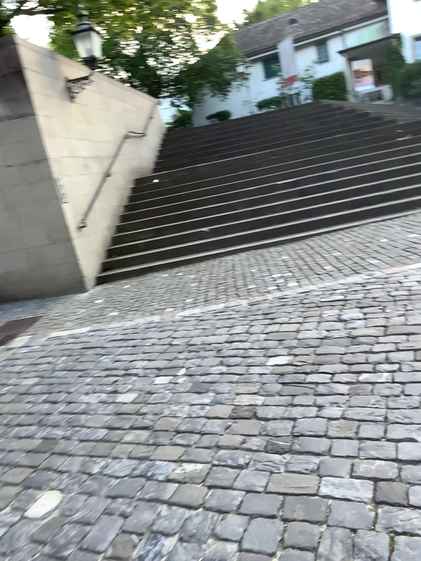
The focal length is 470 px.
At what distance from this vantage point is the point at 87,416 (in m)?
2.90

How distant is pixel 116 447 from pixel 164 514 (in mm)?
660

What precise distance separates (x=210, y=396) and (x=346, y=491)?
1151mm

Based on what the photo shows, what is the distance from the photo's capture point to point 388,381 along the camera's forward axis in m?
2.50

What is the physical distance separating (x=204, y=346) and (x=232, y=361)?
1.55ft

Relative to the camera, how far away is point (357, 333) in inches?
126

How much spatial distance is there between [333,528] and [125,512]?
0.86 meters

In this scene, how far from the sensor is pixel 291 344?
329cm

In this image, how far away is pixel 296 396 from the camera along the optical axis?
8.42 feet

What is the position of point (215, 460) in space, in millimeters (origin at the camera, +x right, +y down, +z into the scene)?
(25, 870, 2186)

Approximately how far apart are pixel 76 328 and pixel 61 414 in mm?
2033

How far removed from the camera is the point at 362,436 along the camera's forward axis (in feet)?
6.88

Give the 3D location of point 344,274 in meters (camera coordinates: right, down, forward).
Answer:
(1.35, 0.00, 4.70)

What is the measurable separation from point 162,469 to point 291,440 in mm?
625

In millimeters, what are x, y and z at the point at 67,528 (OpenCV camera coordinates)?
(-591, 1060, 1952)

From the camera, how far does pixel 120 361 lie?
372 cm

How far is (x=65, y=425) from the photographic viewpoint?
9.37 ft

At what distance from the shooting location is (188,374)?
3.20 metres
